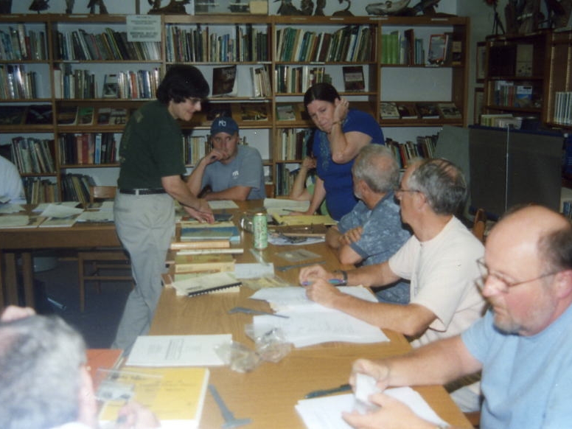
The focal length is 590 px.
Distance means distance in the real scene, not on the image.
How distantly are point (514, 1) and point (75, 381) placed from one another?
519 cm

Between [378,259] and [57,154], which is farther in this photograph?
[57,154]

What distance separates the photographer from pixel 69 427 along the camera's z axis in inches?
28.7

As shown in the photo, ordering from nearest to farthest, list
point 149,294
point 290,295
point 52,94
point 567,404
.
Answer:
1. point 567,404
2. point 290,295
3. point 149,294
4. point 52,94

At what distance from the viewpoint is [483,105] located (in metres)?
5.47

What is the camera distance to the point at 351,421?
1.20m

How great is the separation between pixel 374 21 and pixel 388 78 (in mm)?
695

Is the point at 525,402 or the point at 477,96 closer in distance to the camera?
the point at 525,402

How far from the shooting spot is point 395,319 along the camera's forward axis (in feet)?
5.75

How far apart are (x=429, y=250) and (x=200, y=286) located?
809mm

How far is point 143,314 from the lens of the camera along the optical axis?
10.6 feet

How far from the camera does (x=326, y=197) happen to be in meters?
3.50

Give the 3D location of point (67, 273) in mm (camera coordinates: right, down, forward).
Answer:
(-1918, 514, 5165)

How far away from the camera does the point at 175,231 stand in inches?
122

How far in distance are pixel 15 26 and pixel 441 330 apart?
4997mm

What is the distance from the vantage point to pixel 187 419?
1.23m

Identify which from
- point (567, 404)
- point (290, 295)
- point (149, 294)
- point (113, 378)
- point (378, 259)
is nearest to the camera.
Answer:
point (567, 404)

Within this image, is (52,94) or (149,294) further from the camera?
(52,94)

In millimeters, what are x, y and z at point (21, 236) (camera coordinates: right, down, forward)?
(-1496, 123, 3329)

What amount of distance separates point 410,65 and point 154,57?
2418 millimetres

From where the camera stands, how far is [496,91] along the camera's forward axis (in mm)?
5296

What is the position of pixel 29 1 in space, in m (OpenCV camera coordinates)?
(-2.36, -1.96, 5.41)

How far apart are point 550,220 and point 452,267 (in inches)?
24.6
